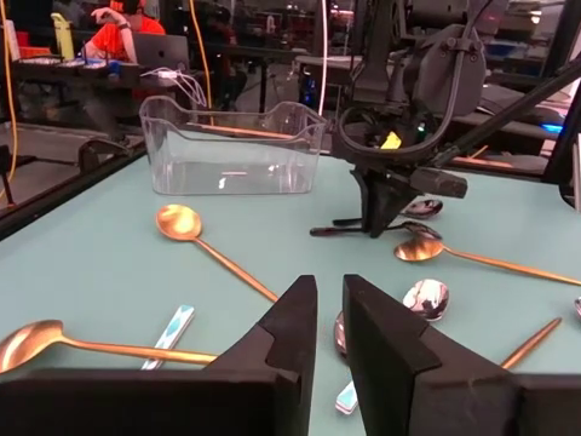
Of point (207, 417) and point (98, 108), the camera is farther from point (98, 108).
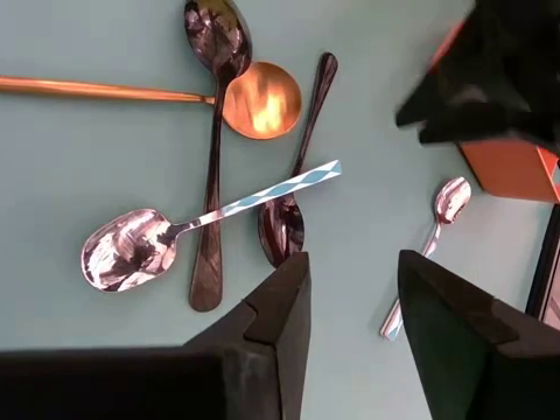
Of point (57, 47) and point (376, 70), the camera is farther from point (376, 70).
